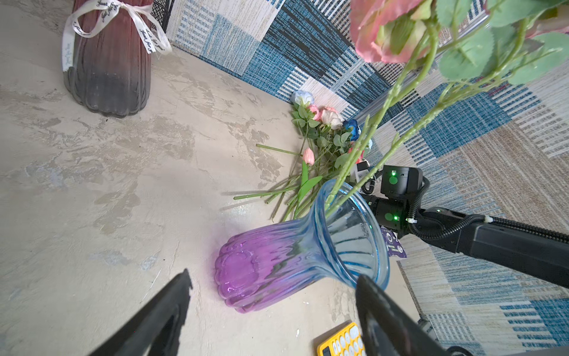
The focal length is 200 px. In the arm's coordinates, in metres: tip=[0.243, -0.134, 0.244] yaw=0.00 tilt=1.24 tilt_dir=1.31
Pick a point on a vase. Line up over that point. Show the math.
Vase: pixel (275, 258)
Spot straight below the gripper: (154, 325)
Error right in the picture ≈ 0.075 m
Error up in the picture ≈ 0.050 m
Picture right, in the arm's axes = (cos(yaw), sin(yaw)) = (cos(0.00), sin(0.00)) = (1.000, 0.000)
Picture up, in the arm's axes = (-sin(yaw), cos(yaw)) = (0.000, 1.000)
Move = error right · picture right + error up · picture up = 0.075 · (1.000, 0.000) + 0.050 · (0.000, 1.000) = (0.075, 0.050) m
New position = tip + move = (0.243, -0.134) + (0.075, 0.050) = (0.318, -0.084) m
Length of the move = √(0.075² + 0.050²) = 0.090 m
Lined up before the move (within 0.02 m)? 0.090 ≥ 0.02, so no
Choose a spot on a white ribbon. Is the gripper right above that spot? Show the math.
White ribbon: pixel (151, 46)
Spot straight below the gripper: (154, 325)
Error right in the picture ≈ -0.121 m
Error up in the picture ≈ 0.243 m
Picture right, in the arm's axes = (cos(yaw), sin(yaw)) = (cos(0.00), sin(0.00)) = (1.000, 0.000)
Picture up, in the arm's axes = (-sin(yaw), cos(yaw)) = (0.000, 1.000)
Move = error right · picture right + error up · picture up = -0.121 · (1.000, 0.000) + 0.243 · (0.000, 1.000) = (-0.121, 0.243) m
New position = tip + move = (0.243, -0.134) + (-0.121, 0.243) = (0.122, 0.109) m
Length of the move = √((-0.121)² + 0.243²) = 0.271 m
Lined up (within 0.02 m)? 0.271 ≥ 0.02, so no
